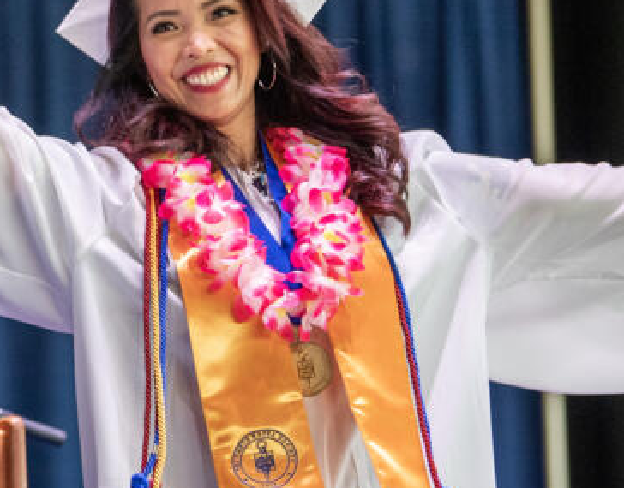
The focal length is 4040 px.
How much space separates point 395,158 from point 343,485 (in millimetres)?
617

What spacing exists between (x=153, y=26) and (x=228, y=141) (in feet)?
0.58

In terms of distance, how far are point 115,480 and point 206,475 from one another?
112mm

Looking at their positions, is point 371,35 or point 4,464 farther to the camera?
point 371,35

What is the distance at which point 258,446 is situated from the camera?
14.8ft

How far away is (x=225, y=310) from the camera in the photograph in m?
4.70

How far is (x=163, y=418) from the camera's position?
454 centimetres

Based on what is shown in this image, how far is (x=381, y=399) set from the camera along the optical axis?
15.1 ft

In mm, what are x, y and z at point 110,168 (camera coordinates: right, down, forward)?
(-247, -93, 4952)

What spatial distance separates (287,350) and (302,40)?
2.28 ft

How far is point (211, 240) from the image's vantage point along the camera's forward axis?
4.73 metres

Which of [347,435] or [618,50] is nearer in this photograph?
[347,435]

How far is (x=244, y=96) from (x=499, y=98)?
500 centimetres

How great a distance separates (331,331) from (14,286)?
1.40 feet

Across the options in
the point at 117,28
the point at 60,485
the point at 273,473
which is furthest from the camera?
the point at 60,485

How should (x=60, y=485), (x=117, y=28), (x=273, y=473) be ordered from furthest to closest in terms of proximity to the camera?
1. (x=60, y=485)
2. (x=117, y=28)
3. (x=273, y=473)

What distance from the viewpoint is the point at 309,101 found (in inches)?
208

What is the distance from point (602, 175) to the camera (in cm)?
526

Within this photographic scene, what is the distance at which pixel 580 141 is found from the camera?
9941mm

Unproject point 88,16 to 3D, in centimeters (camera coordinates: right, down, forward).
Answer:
(-30, -31, 548)

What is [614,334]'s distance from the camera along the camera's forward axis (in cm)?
541

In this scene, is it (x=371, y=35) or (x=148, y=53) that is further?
(x=371, y=35)

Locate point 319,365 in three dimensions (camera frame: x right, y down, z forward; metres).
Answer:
(0.01, 0.14, 4.79)
